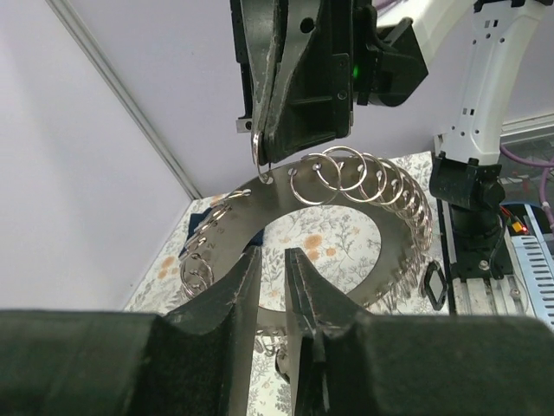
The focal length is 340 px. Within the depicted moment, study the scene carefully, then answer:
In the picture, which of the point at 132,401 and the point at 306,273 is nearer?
the point at 132,401

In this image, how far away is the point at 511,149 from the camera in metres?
0.691

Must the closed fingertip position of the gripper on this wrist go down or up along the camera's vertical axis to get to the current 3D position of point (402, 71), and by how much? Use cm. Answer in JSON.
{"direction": "up", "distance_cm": 14.3}

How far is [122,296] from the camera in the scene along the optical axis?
833mm

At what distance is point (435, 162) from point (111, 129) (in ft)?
2.562

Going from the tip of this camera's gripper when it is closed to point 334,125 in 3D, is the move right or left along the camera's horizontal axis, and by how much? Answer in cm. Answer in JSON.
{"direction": "right", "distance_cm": 3.8}

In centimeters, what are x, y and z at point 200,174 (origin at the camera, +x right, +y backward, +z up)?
(-24.8, -106.0, 12.0)

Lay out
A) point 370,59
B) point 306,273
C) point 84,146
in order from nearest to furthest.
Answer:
point 306,273 → point 370,59 → point 84,146

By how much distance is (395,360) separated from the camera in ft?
0.100

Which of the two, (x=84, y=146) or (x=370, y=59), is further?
(x=84, y=146)

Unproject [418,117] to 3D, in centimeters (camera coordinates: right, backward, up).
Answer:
(32.5, -78.1, 22.3)

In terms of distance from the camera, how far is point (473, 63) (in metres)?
0.427

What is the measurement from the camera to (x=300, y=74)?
18.7cm

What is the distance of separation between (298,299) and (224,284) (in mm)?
23

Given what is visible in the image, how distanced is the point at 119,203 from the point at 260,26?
79.8 centimetres

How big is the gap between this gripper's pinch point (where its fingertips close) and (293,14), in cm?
12.5

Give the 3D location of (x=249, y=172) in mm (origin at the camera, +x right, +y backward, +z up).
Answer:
(-88, -1006, 122)

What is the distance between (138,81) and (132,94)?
0.046 m

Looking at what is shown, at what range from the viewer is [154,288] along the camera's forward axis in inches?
31.99

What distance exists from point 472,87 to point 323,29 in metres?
0.340

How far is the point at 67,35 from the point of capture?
795 mm

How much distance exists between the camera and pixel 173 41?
79.7 centimetres

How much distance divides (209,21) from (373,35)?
0.595 m

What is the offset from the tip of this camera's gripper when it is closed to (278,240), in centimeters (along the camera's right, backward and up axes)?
(0.2, -59.9, -4.3)

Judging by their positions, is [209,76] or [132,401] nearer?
[132,401]

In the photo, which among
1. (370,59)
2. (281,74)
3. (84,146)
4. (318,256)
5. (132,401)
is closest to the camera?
(132,401)

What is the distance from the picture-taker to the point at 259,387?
0.509 meters
